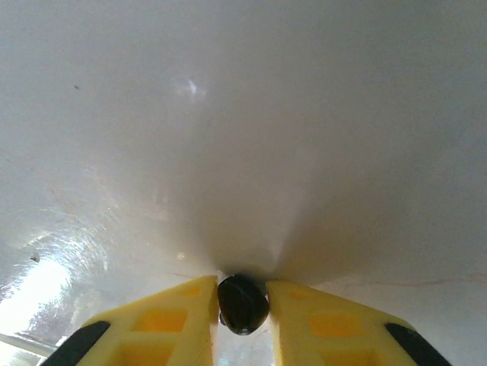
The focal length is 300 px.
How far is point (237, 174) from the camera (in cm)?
6.0
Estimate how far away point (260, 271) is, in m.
0.08
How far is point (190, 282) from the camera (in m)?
0.08
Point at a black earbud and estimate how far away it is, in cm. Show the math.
Position in the image: (243, 309)
Edges: (241, 273), (246, 335)
Span in the image = √((246 − 241)² + (335 − 273)²) = 62 px
Actual span ≈ 1.8 cm
Distance = focal length × actual span ÷ span in the image = 300 × 1.8 ÷ 62 = 8.7 cm
